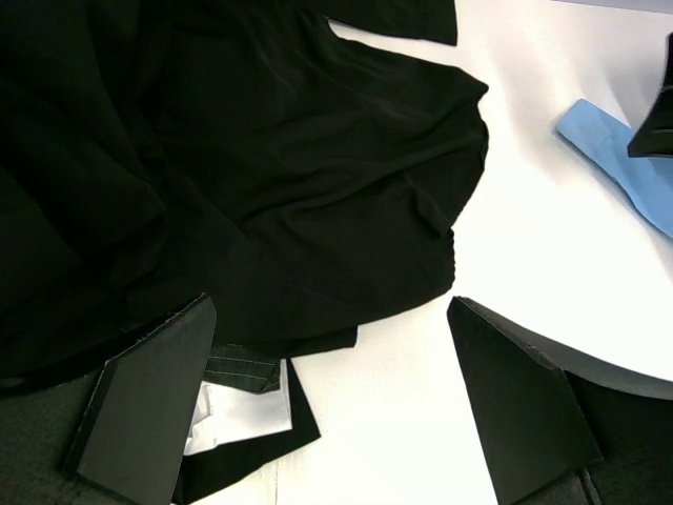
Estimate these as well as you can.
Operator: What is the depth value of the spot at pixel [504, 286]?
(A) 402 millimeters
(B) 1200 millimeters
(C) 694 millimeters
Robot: A
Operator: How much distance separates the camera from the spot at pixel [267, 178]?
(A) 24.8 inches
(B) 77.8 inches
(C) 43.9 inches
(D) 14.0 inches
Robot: D
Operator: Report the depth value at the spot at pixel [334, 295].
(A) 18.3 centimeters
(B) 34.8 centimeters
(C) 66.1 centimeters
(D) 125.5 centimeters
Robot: B
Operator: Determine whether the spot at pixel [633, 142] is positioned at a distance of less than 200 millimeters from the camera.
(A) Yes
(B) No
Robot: B
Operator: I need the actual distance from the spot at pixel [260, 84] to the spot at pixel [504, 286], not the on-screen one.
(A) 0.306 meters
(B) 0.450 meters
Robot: A
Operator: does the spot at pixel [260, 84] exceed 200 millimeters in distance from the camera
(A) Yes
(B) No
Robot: A
